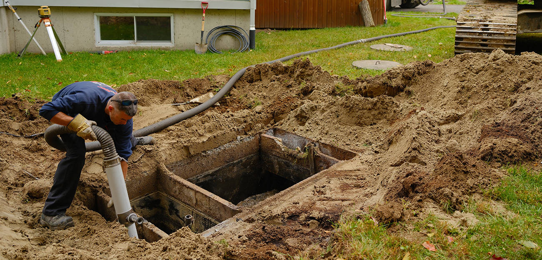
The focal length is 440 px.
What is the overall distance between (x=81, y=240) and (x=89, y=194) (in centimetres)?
91

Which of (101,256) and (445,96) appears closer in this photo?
(101,256)

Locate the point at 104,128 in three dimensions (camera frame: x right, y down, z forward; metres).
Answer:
(-1.68, -0.02, 4.48)

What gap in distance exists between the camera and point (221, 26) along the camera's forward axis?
11.3 m

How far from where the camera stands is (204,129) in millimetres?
6309

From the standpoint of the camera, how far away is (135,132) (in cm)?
586

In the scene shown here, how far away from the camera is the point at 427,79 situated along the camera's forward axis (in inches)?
280

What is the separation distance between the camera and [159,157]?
5.71 meters

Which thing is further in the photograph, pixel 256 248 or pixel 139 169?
pixel 139 169

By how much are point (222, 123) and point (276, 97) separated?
125 centimetres

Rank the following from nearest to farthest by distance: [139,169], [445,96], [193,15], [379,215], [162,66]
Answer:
[379,215] < [139,169] < [445,96] < [162,66] < [193,15]

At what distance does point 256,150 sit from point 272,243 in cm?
297

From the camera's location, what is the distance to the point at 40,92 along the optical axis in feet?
23.9

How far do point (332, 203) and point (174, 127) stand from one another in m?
2.83

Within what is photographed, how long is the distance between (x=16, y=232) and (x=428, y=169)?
13.1 feet

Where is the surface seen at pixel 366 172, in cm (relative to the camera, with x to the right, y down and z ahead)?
(111, 49, 518)

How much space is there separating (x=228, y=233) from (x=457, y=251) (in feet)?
6.39

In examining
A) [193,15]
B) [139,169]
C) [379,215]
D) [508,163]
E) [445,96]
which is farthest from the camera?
[193,15]

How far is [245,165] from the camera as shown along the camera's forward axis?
266 inches

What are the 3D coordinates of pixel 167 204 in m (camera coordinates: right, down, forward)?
(-1.32, 0.95, 5.69)

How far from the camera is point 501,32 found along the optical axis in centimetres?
908

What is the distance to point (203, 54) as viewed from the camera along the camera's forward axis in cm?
1088

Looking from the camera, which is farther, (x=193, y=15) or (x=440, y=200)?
(x=193, y=15)
